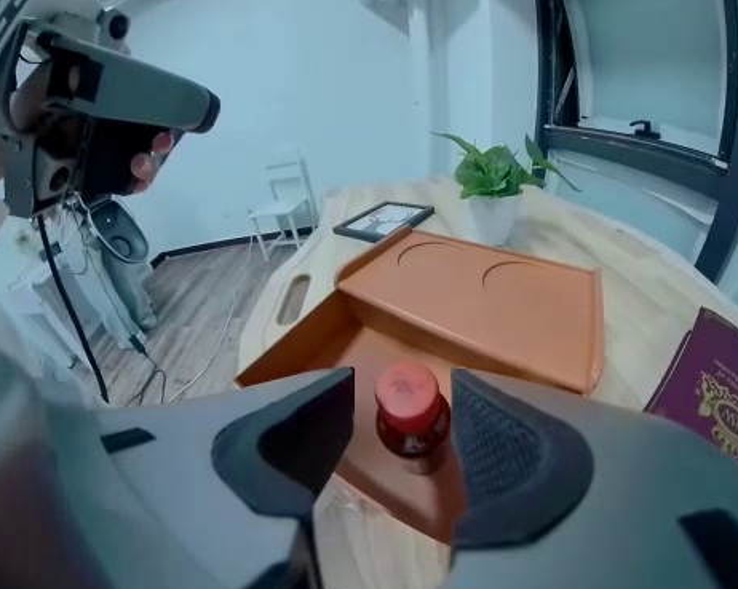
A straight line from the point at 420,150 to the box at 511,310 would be 1782 millimeters long.
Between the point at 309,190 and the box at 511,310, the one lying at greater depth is the point at 309,190.
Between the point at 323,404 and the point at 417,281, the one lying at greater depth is the point at 417,281.
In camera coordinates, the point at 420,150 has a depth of 1572 millimeters.
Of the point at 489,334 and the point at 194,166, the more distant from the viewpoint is the point at 194,166.
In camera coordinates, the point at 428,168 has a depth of 1568 millimeters.
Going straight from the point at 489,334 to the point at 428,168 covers 1722 millimeters.
